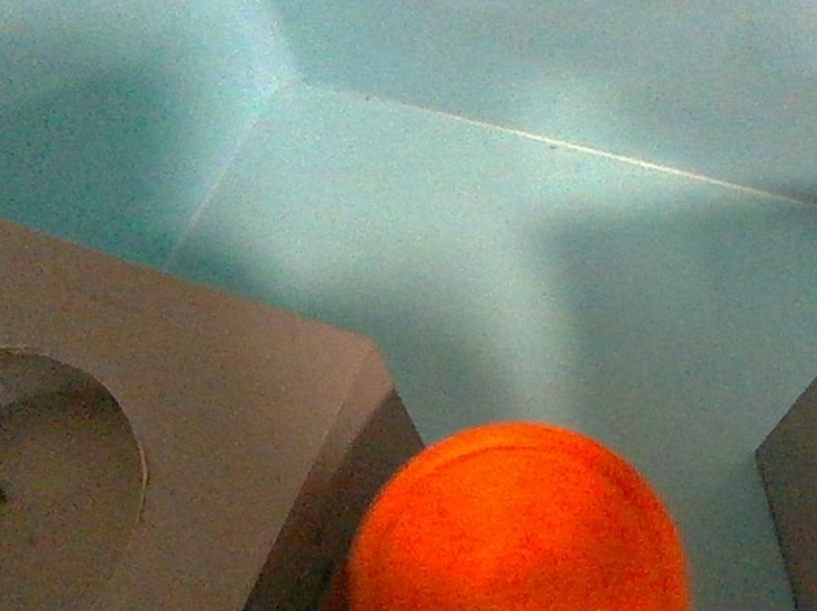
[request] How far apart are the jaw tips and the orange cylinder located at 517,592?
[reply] 9 mm.
